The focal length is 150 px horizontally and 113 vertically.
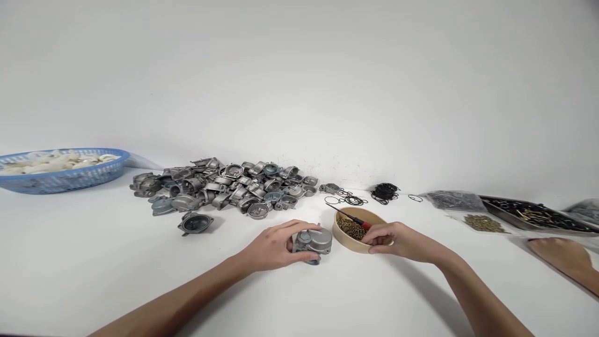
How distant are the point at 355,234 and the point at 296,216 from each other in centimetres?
17.5

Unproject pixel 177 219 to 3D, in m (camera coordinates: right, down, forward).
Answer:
(-0.311, 0.176, 0.373)

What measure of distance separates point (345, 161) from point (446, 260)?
0.415 meters

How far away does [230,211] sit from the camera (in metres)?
0.425

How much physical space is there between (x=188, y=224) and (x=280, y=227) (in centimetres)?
24.4

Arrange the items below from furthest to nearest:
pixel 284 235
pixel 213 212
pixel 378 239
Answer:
pixel 213 212, pixel 378 239, pixel 284 235

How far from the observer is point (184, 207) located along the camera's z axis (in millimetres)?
384

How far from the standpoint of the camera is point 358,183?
63.6 cm

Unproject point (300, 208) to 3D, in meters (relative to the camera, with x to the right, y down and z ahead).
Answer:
(0.005, 0.177, 0.475)

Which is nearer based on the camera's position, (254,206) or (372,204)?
(254,206)

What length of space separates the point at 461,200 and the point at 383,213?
13.86 inches

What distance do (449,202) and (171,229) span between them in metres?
0.934

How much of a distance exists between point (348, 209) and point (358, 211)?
0.034m

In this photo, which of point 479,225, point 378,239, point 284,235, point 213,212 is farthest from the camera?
point 479,225

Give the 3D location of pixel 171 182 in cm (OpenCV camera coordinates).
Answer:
(-43.5, 6.6, 49.5)

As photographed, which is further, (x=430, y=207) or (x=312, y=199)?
(x=430, y=207)

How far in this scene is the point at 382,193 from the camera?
577 millimetres

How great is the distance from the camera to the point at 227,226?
0.376 m

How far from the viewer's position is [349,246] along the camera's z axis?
0.338 meters

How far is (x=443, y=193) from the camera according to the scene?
2.022 feet

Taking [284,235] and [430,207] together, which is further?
[430,207]

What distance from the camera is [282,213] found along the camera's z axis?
0.437 m

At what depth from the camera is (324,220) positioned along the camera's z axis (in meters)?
0.436
